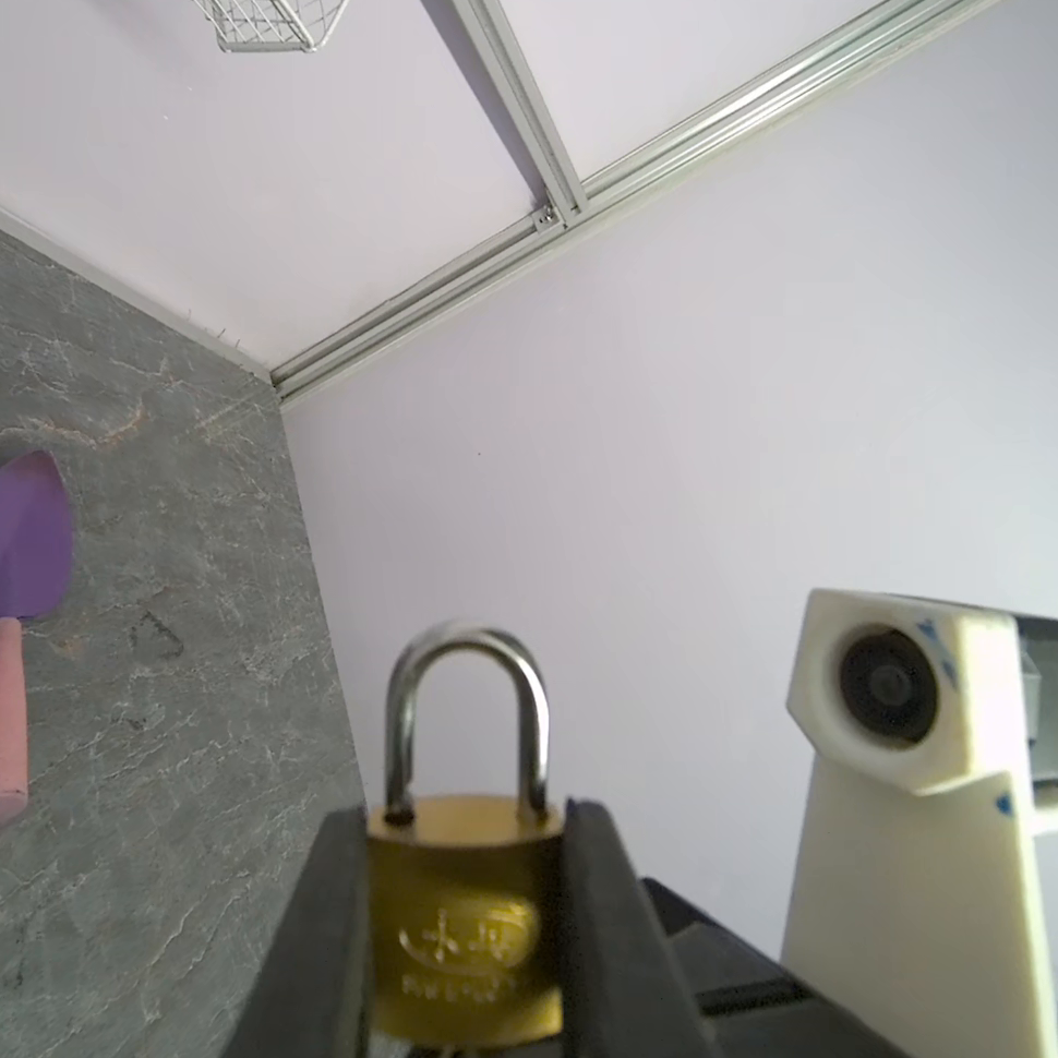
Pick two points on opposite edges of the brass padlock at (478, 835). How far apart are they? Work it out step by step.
Actual size ≈ 2.2 cm
Edges: (369, 835), (558, 836)
Size in pixels = √((558 − 369)² + (836 − 835)²) = 189 px
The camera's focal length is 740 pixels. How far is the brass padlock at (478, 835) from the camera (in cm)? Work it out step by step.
Depth = focal length × actual size / size in pixels = 740 × 2.2 / 189 = 8.6 cm
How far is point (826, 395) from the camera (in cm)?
67.1
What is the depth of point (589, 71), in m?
0.662
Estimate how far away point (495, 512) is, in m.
0.766
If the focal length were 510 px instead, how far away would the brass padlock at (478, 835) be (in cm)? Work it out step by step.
Depth = focal length × actual size / size in pixels = 510 × 2.2 / 189 = 5.9 cm
